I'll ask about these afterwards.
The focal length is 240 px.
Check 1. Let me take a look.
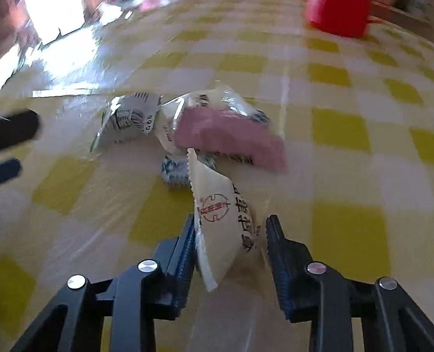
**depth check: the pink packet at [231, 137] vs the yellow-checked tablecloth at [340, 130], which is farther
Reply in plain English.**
the yellow-checked tablecloth

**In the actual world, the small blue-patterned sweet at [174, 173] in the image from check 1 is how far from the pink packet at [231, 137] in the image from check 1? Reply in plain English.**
Straight line: 4.6 cm.

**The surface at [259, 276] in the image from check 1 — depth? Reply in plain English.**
The surface at [259, 276] in the image from check 1 sits about 12.6 cm away.

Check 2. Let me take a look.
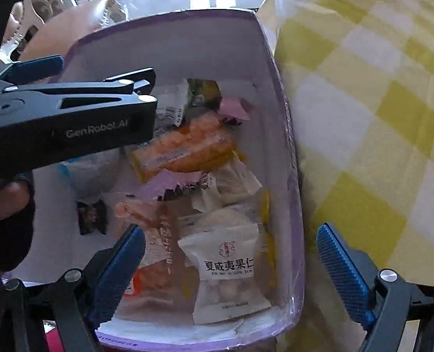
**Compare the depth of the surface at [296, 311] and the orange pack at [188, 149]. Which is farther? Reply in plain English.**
My answer is the orange pack at [188, 149].

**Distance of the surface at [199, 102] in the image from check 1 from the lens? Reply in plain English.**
It's roughly 18.7 cm from the lens.

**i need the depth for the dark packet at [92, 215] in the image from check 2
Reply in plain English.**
Estimated at 25.5 cm.

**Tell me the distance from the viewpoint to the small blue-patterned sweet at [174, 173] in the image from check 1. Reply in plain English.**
16.5 cm from the camera.

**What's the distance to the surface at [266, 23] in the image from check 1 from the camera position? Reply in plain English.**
40.7 cm, roughly.

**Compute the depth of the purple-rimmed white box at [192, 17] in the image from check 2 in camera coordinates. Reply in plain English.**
The camera is 23.7 cm from the purple-rimmed white box at [192, 17] in the image from check 2.

